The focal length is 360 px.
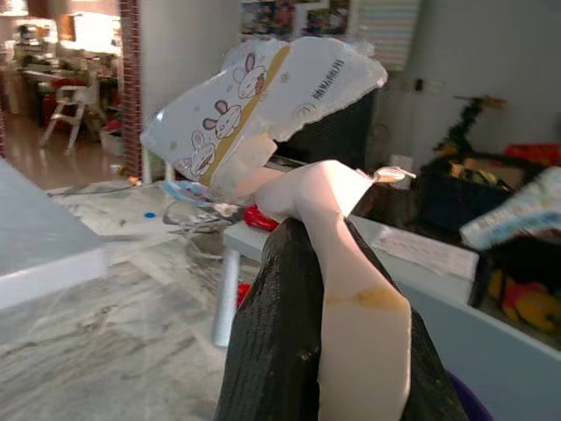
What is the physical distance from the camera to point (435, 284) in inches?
37.91

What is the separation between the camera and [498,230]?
130.7 centimetres

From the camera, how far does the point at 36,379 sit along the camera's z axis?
3.517ft

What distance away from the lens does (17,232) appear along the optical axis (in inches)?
20.48

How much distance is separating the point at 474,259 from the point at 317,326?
1237 mm

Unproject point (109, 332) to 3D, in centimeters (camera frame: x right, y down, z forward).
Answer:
(-61.3, 45.5, 128.1)

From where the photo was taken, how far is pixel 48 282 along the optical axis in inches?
17.26

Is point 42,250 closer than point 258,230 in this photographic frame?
Yes

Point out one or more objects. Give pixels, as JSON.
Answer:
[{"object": "white printed packet", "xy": [264, 92]}]

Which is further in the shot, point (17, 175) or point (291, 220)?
point (17, 175)

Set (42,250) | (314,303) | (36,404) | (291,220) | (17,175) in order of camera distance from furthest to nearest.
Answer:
(36,404) → (17,175) → (42,250) → (291,220) → (314,303)

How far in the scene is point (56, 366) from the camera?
1121mm

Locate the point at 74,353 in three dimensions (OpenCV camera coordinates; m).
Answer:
(-0.678, 0.484, 1.174)

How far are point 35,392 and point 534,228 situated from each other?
1681mm

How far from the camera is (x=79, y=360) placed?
1152mm

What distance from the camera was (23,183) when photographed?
0.706 metres

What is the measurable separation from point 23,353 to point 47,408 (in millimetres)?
250
